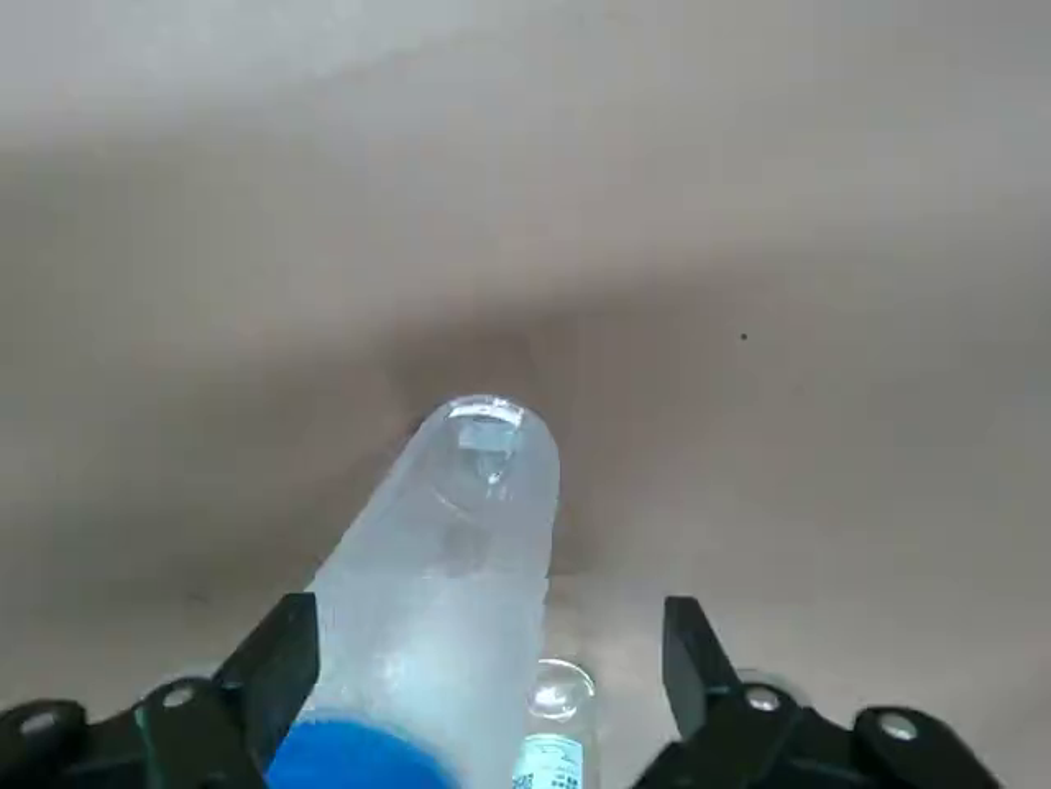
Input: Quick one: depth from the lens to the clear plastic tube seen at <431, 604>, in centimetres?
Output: 19.0 cm
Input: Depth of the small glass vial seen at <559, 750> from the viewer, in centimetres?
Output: 36.1 cm
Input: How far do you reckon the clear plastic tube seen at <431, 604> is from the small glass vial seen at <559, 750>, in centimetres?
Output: 22.5 cm
